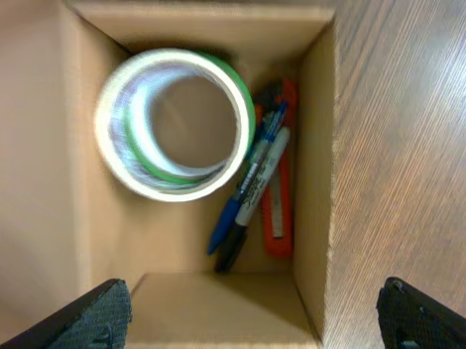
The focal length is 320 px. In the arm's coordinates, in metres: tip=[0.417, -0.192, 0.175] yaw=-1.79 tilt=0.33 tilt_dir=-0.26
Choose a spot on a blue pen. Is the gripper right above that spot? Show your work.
Blue pen: pixel (260, 150)
Spot straight below the gripper: (251, 194)
Offset right in the image ~ 0.006 m
Offset up in the image ~ 0.035 m
Image right, in the arm's axes = (cos(yaw), sin(yaw)) = (cos(-1.79), sin(-1.79)) = (-0.217, -0.976)
Image up, in the arm's axes = (-sin(yaw), cos(yaw)) = (0.976, -0.217)
Move = offset right * image right + offset up * image up = 0.006 * (-0.217, -0.976) + 0.035 * (0.976, -0.217) = (0.033, -0.013) m
New position = tip + move = (0.417, -0.192) + (0.033, -0.013) = (0.450, -0.205) m
Length of the move = sqrt(0.033**2 + (-0.013)**2) = 0.035 m
Lined up (within 0.02 m)? 0.035 >= 0.02, so no
